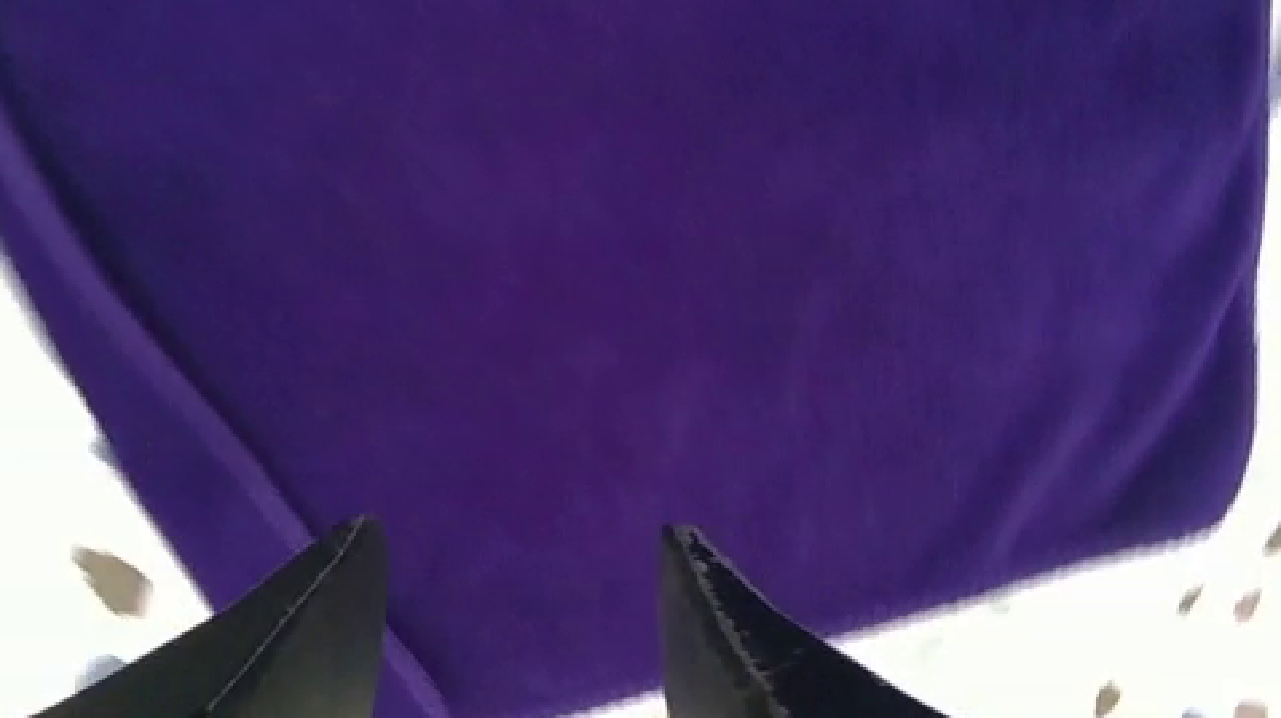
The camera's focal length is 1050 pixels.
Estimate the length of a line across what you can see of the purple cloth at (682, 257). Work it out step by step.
Physical span ≈ 28.5 cm
Edge pixels: (12, 257), (1255, 257)
Span in the image = 1255 - 12 = 1243 px
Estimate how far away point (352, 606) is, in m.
0.12
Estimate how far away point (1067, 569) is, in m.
0.28
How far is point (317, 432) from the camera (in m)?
0.22
